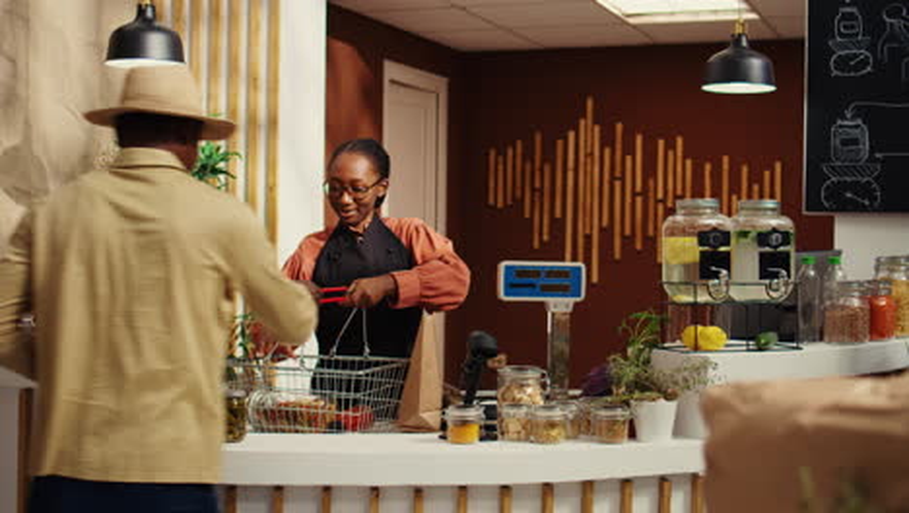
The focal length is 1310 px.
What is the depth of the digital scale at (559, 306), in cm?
322.1
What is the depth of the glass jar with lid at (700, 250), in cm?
332.2
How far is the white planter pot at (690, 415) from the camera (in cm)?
312.5
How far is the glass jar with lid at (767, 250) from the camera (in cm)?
331.8
